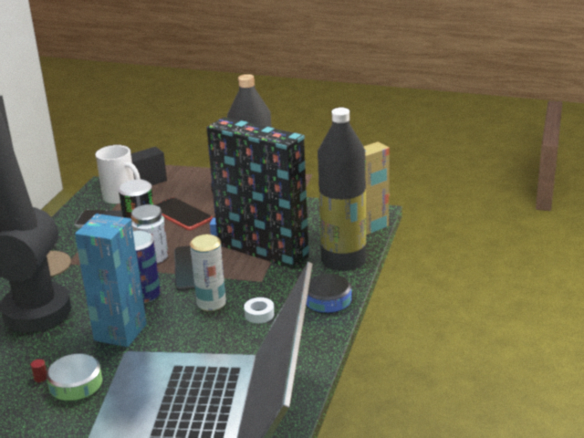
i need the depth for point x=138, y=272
5.3 feet.
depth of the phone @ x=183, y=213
6.6 feet.
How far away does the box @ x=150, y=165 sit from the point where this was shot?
7.0 feet.
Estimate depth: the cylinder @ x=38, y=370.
5.0 feet.
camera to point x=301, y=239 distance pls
5.9 feet.
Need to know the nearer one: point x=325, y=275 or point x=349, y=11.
Point x=325, y=275.
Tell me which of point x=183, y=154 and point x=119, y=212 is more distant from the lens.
Point x=183, y=154.
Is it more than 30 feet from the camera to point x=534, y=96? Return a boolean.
False
